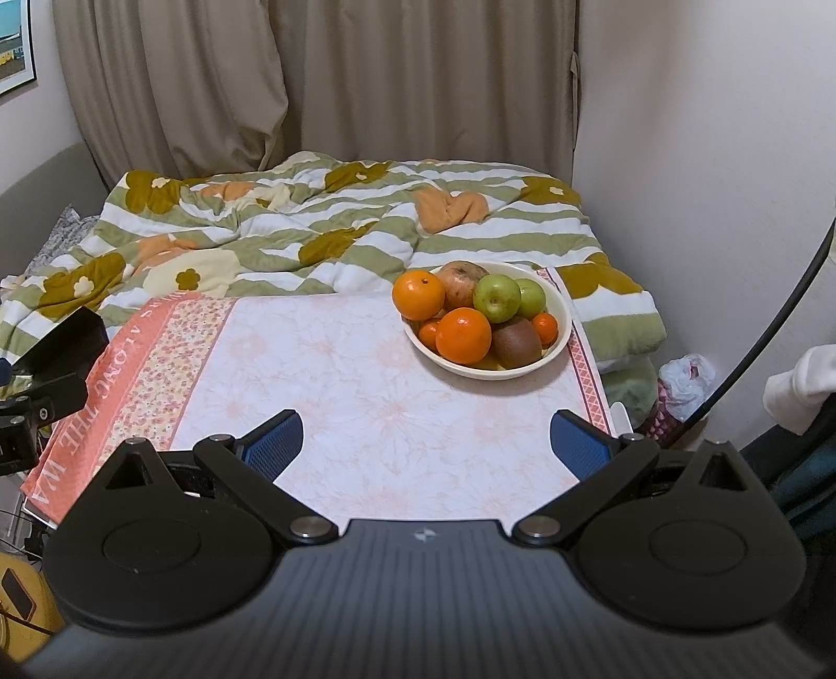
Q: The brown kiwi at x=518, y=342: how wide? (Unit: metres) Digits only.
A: 0.05
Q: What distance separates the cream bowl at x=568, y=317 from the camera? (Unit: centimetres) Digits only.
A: 44
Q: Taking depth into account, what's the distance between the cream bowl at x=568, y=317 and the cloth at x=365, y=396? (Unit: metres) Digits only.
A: 0.25
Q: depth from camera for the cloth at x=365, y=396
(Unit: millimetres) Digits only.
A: 409
